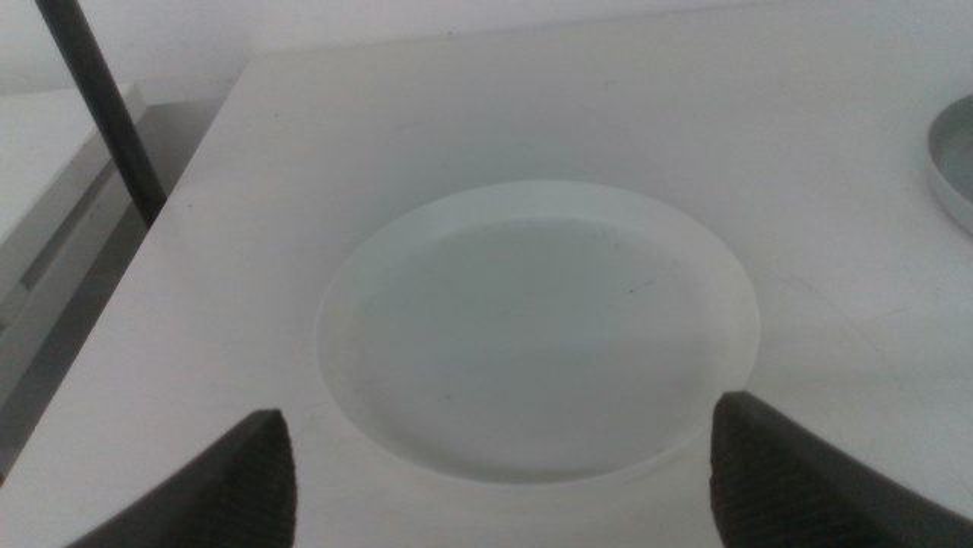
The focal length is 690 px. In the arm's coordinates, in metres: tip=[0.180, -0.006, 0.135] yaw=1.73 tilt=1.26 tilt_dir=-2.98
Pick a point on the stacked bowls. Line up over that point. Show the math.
Stacked bowls: pixel (955, 151)
Where the gripper would land: below the image
Offset right in the image ≈ 0.257 m
Offset up in the image ≈ 0.268 m
Image right, in the arm's axes = (cos(yaw), sin(yaw)) = (cos(1.73), sin(1.73)) = (-0.159, 0.987)
Image up, in the arm's axes = (-sin(yaw), cos(yaw)) = (-0.987, -0.159)
Move = offset right · image right + offset up · image up = 0.257 · (-0.159, 0.987) + 0.268 · (-0.987, -0.159) = (-0.305, 0.211) m
Goal = tip + move = (0.180, -0.006) + (-0.305, 0.211) = (-0.125, 0.205) m
Distance to move = √((-0.305)² + 0.211²) = 0.371 m
Lined up already (within 0.02 m)? 0.371 ≥ 0.02, so no
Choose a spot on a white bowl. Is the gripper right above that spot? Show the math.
White bowl: pixel (540, 329)
Where the gripper would land: below the image
Offset right in the image ≈ 0.016 m
Offset up in the image ≈ 0.150 m
Image right, in the arm's axes = (cos(yaw), sin(yaw)) = (cos(1.73), sin(1.73)) = (-0.159, 0.987)
Image up, in the arm's axes = (-sin(yaw), cos(yaw)) = (-0.987, -0.159)
Move = offset right · image right + offset up · image up = 0.016 · (-0.159, 0.987) + 0.150 · (-0.987, -0.159) = (-0.151, -0.008) m
Goal = tip + move = (0.180, -0.006) + (-0.151, -0.008) = (0.029, -0.014) m
Distance to move = √((-0.151)² + (-0.008)²) = 0.151 m
Lined up (within 0.02 m)? 0.151 ≥ 0.02, so no
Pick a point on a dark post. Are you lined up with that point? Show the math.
Dark post: pixel (102, 105)
Where the gripper would land: below the image
Offset right in the image ≈ -0.218 m
Offset up in the image ≈ 0.290 m
Image right, in the arm's axes = (cos(yaw), sin(yaw)) = (cos(1.73), sin(1.73)) = (-0.159, 0.987)
Image up, in the arm's axes = (-sin(yaw), cos(yaw)) = (-0.987, -0.159)
Move = offset right · image right + offset up · image up = -0.218 · (-0.159, 0.987) + 0.290 · (-0.987, -0.159) = (-0.252, -0.261) m
Goal = tip + move = (0.180, -0.006) + (-0.252, -0.261) = (-0.072, -0.267) m
Distance to move = √((-0.252)² + (-0.261)²) = 0.363 m
Lined up (within 0.02 m)? 0.363 ≥ 0.02, so no
